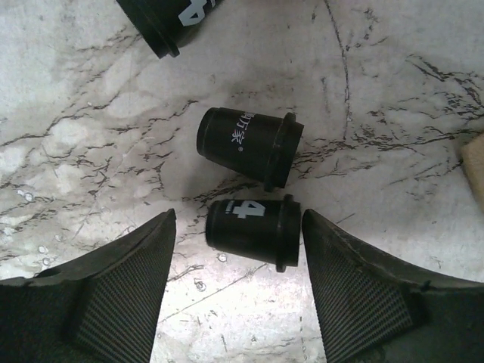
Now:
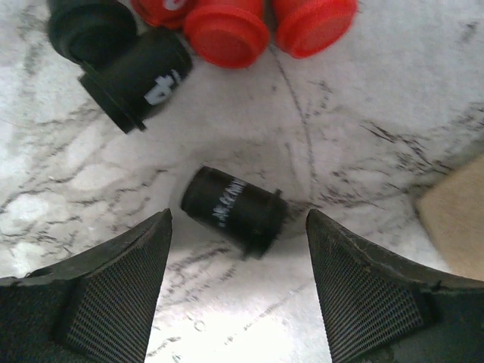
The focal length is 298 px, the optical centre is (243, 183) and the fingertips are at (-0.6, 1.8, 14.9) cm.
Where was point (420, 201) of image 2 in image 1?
[466, 148]
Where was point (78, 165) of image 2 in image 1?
[114, 92]
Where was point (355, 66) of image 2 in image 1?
out of view
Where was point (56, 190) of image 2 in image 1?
[94, 116]
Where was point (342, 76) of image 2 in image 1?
[391, 2]
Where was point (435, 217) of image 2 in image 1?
[482, 166]
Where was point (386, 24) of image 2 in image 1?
out of view
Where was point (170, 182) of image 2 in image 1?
[200, 113]
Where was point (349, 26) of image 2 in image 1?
out of view
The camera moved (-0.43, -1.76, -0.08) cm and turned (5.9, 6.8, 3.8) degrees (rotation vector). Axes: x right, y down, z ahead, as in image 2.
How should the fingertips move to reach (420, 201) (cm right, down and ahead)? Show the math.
Match in image 1: (466, 148)
Lens distortion: small
Corrected for the turn = (466, 148) rotated by (-5.9, -6.8, -3.8) degrees = (412, 168)
Disparity in y = 168 - 201 = -33 px
Pixels from centre = 168 - 183 = -15 px
Depth = (focal length * move down - pixels from centre * move ahead) / disparity = (298 * (-1.76) - (-15) * (-0.08)) / (-33) = (-524.48 - 1.2) / (-33) = -525.68 / (-33) = 15.9 cm
Right of the camera = (x - centre x) * depth / focal length = (420 - 243) * 15.9 / 298 = 9.4 cm
Down from the camera = (y - centre y) * depth / focal length = (201 - 183) * 15.9 / 298 = 1.0 cm
Offset = (right, down, depth) - fingertips = (9.4, 1.0, 15.9) - (-0.6, 1.8, 14.9) = (10.0, -0.8, 1.0) cm
If I closed now, would that point be between the fingertips? no
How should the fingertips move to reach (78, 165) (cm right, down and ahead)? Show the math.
Match in image 1: (114, 92)
Lens distortion: small
Corrected for the turn = (114, 92) rotated by (-5.9, -6.8, -3.8) degrees = (68, 130)
Disparity in y = 130 - 165 = -35 px
Pixels from centre = 130 - 183 = -53 px
Depth = (focal length * move down - pixels from centre * move ahead) / disparity = (298 * (-1.76) - (-53) * (-0.08)) / (-35) = (-524.48 - 4.24) / (-35) = -528.72 / (-35) = 15.1 cm
Right of the camera = (x - centre x) * depth / focal length = (78 - 243) * 15.1 / 298 = -8.4 cm
Down from the camera = (y - centre y) * depth / focal length = (165 - 183) * 15.1 / 298 = -0.9 cm
Offset = (right, down, depth) - fingertips = (-8.4, -0.9, 15.1) - (-0.6, 1.8, 14.9) = (-7.8, -2.7, 0.2) cm
If I closed now, would that point be between the fingertips? no
